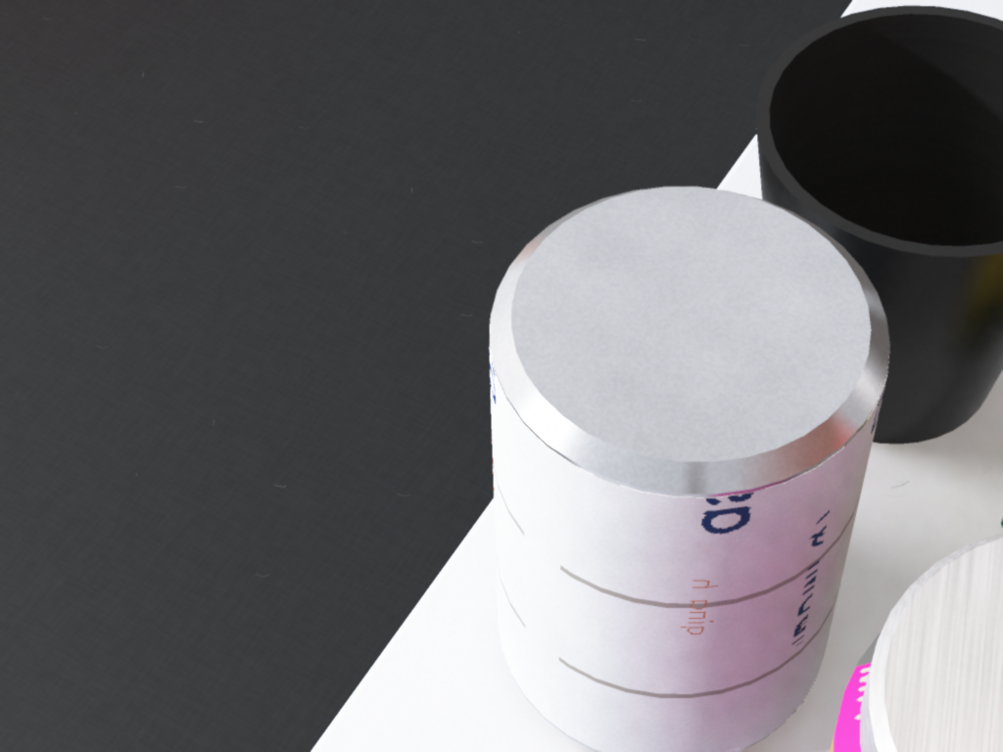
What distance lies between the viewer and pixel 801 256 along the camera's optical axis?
36.7cm

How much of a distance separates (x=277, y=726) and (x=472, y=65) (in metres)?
0.644

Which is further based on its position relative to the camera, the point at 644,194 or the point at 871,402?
the point at 644,194

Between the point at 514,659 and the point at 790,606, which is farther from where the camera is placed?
the point at 514,659

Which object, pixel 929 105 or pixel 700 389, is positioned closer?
pixel 700 389

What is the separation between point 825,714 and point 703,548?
3.78 inches

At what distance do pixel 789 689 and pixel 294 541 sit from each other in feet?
3.229

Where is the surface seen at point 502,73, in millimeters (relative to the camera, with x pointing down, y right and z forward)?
(-258, 1, 1666)

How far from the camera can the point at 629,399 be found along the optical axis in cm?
34.7

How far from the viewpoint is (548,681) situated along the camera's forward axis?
1.351 feet

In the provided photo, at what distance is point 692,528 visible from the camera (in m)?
0.347

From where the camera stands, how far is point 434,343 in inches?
58.38

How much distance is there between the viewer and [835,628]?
0.444 meters

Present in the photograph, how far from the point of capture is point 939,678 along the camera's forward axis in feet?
0.969

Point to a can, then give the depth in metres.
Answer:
[678, 463], 0.338 metres

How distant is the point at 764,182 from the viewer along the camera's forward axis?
0.433 m

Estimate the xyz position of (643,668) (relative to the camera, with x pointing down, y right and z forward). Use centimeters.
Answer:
(5.8, 2.8, 38.7)

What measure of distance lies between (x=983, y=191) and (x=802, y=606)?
0.461ft
